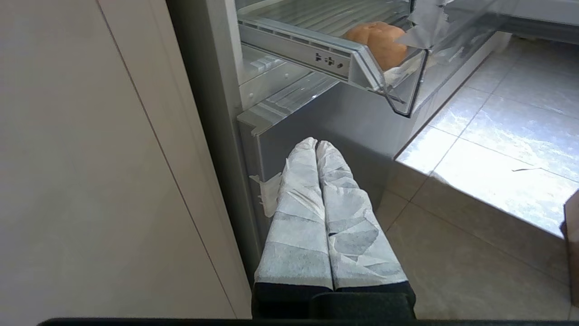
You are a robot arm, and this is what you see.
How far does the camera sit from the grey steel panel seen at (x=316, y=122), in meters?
0.533 meters.
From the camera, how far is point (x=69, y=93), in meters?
0.292 meters.
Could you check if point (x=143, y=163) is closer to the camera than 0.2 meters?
No.
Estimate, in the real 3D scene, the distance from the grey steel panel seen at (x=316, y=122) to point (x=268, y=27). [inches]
7.3 inches.
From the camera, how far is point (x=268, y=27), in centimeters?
41.0 centimeters.
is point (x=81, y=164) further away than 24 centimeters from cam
Yes.
